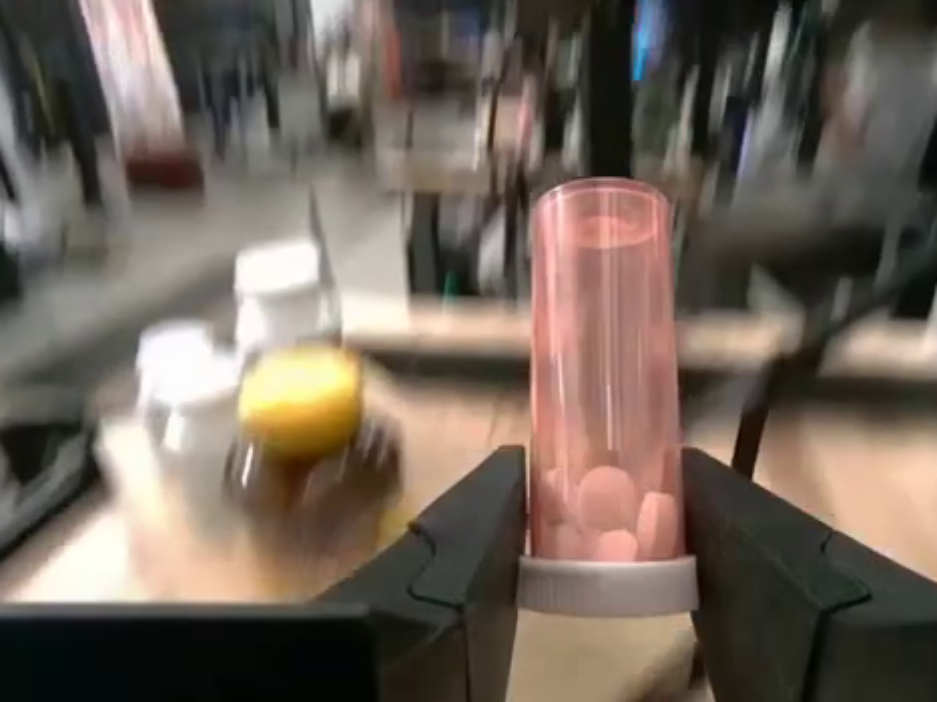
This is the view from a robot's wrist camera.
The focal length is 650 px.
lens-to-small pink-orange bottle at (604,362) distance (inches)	3.7
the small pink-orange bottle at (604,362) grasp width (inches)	0.9
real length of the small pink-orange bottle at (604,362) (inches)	2.6
